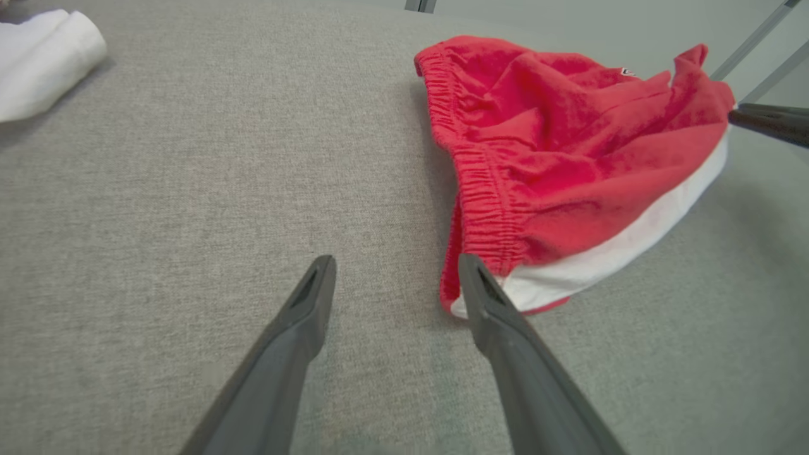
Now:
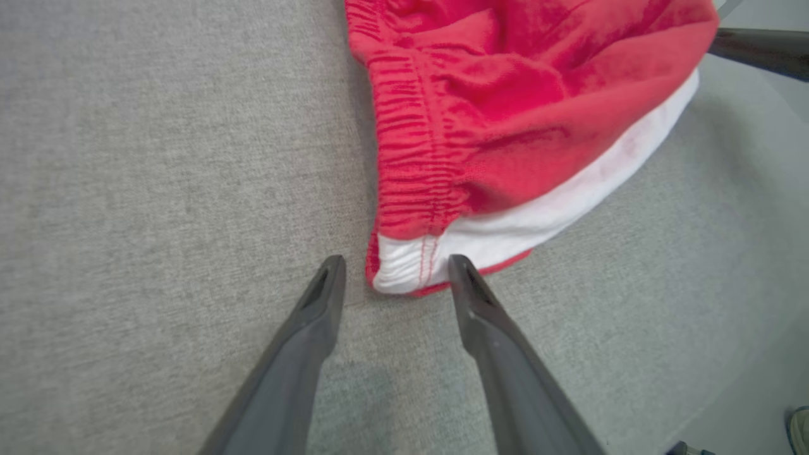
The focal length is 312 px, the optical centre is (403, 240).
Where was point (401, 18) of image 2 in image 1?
[467, 112]
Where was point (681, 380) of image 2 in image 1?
[710, 431]
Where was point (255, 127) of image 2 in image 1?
[357, 187]
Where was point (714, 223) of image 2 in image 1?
[742, 290]
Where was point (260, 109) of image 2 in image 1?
[361, 174]
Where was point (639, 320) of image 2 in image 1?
[668, 371]
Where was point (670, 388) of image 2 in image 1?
[699, 437]
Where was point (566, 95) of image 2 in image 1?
[598, 177]
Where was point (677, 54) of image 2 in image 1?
[687, 149]
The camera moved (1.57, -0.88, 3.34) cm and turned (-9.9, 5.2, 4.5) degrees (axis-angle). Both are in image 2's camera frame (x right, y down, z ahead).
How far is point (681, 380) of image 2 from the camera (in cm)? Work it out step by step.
Match in image 1: (710, 431)
Lens distortion: too large to triangulate
Depth by eye ~ 13.9 cm
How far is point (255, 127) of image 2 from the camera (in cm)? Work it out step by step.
Match in image 1: (357, 187)
Lens distortion: small
With the camera's turn undone = (357, 187) rotated by (9.9, -5.2, -4.5) degrees = (318, 133)
Parallax in x = 318 - 255 = 63 px
Pixels from centre = 318 - 403 = -85 px
Depth = (focal length * move right - pixels from centre * move ahead) / parallax = (312 * 1.57 - (-85) * 3.34) / 63 = (489.84 - (-283.9)) / 63 = 773.74 / 63 = 12.3 cm
